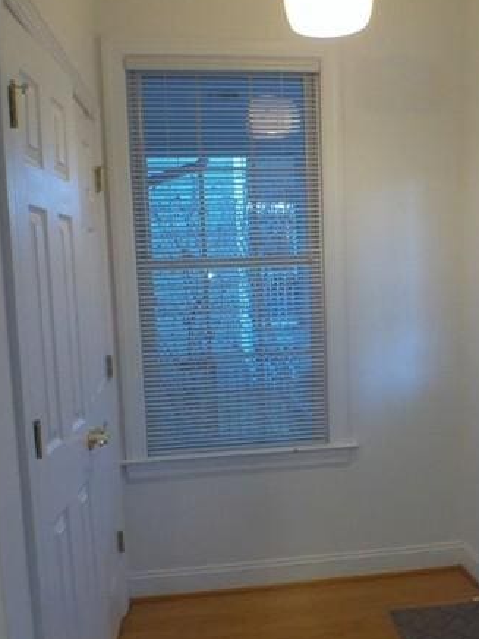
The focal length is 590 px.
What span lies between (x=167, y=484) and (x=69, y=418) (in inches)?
44.3

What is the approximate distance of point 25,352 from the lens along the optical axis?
136cm

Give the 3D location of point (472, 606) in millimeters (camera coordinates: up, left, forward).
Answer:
(-1257, -1019, 2399)

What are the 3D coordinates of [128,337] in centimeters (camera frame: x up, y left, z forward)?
(-9, 48, 265)

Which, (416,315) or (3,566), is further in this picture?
(416,315)

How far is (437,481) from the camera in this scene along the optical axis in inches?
108

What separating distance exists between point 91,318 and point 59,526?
781mm

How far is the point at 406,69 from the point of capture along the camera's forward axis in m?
2.62

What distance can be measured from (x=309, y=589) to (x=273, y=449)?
688mm

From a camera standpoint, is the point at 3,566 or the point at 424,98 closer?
the point at 3,566

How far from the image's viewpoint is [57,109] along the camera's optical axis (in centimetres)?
179

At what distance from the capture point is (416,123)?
263 centimetres

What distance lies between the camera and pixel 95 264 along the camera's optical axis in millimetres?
2316

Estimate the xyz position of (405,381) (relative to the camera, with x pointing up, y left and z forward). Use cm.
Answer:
(-30, -79, 270)

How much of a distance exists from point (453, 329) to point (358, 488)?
2.92 ft

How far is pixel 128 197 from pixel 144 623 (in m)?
1.83

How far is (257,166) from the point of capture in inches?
104

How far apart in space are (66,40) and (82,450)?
4.26ft

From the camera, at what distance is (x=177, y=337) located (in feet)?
8.81

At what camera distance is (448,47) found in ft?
8.58

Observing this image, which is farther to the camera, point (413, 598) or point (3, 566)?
point (413, 598)
